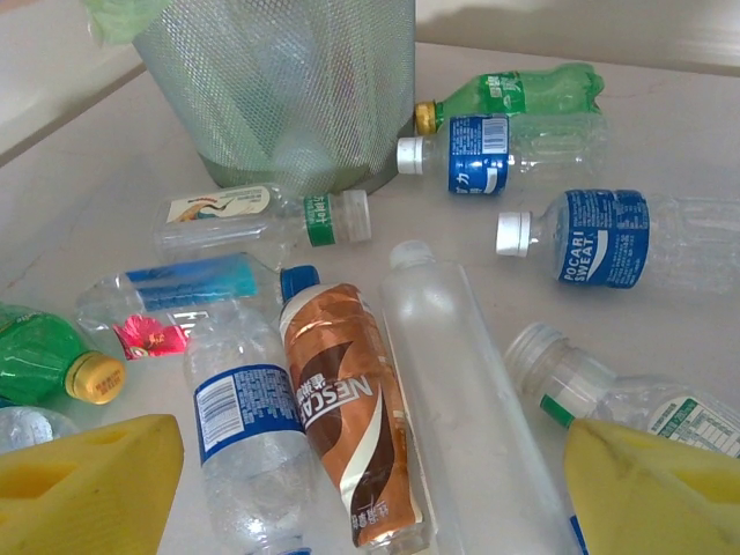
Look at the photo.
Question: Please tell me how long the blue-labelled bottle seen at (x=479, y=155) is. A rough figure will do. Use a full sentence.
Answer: In the real world, the longest dimension of the blue-labelled bottle seen at (x=479, y=155) is about 158 millimeters.

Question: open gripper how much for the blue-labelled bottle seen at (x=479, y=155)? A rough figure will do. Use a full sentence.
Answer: The span of the blue-labelled bottle seen at (x=479, y=155) from edge to edge is 57 millimeters.

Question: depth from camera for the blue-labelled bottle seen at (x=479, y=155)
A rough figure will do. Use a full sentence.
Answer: As far as I can tell, the blue-labelled bottle seen at (x=479, y=155) is 347 millimeters from the camera.

